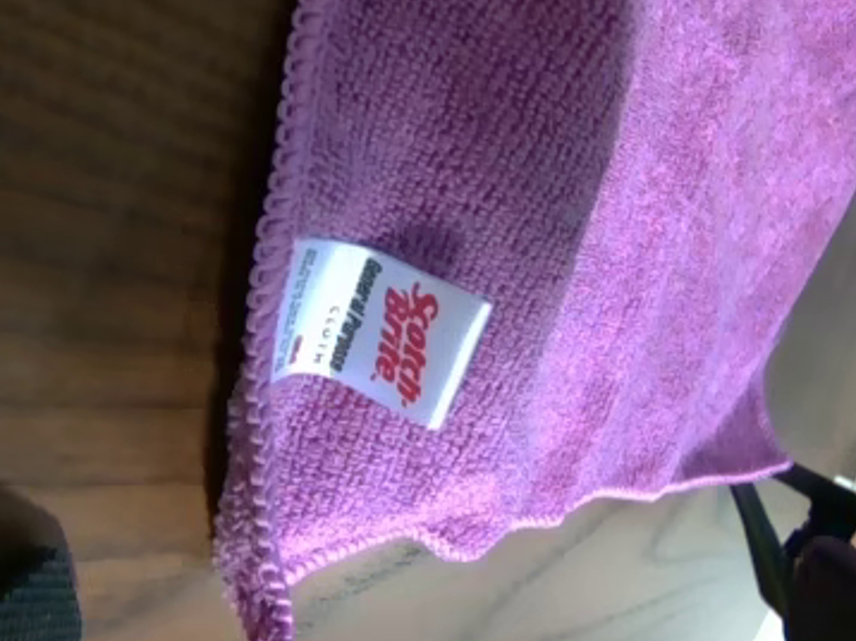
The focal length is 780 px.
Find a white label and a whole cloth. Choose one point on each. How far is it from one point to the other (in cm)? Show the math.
White label: at (381, 326), depth ≈ 10.9 cm
Whole cloth: at (594, 49), depth ≈ 11.8 cm
Offset in the image plane ≈ 5.3 cm
Depth offset = 11.8 − 10.9 = 0.9 cm
Distance = √(offset in the image plane² + depth offset²) = √(5.3² + 0.9²) = 5.4 cm
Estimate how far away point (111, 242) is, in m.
0.087
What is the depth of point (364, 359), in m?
0.111
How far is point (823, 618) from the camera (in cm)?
7.9
